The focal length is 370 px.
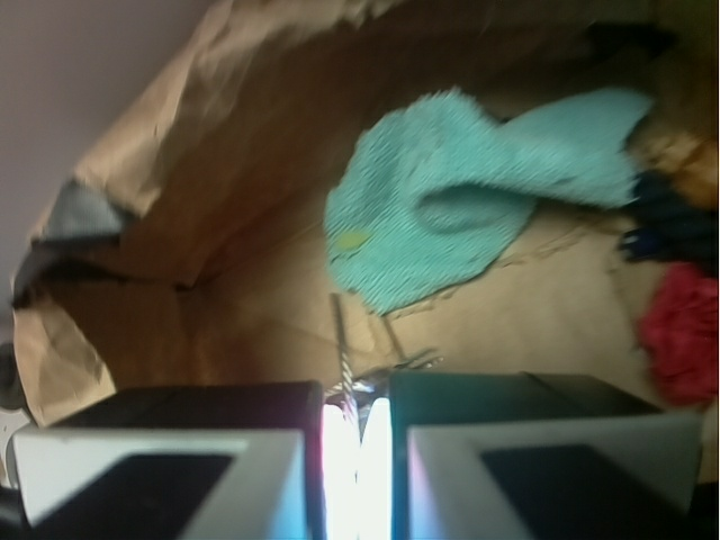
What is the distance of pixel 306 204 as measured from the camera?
7.91 inches

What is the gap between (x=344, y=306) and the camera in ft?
0.629

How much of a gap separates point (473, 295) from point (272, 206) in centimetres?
11.5

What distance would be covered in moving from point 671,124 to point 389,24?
0.432 feet

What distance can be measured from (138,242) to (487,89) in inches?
6.97

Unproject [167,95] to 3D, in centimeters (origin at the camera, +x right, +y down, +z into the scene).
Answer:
(-5.2, -5.3, 10.6)

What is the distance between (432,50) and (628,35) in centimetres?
9.1

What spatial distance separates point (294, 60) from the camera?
12.2cm

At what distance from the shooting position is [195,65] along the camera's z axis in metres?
0.104

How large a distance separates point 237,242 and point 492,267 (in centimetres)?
13.6

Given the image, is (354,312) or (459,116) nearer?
(459,116)

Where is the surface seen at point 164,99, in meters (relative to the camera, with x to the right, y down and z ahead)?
(-0.052, -0.052, 0.106)

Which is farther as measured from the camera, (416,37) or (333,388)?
(333,388)

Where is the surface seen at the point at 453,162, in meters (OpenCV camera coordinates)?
(0.042, -0.042, 0.138)

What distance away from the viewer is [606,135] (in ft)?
0.455

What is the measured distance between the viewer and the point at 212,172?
0.507ft

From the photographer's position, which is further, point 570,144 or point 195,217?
point 195,217

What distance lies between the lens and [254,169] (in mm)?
179

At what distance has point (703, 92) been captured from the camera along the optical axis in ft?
0.454

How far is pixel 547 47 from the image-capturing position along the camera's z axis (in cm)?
16.6

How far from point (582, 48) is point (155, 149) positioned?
19.3 centimetres
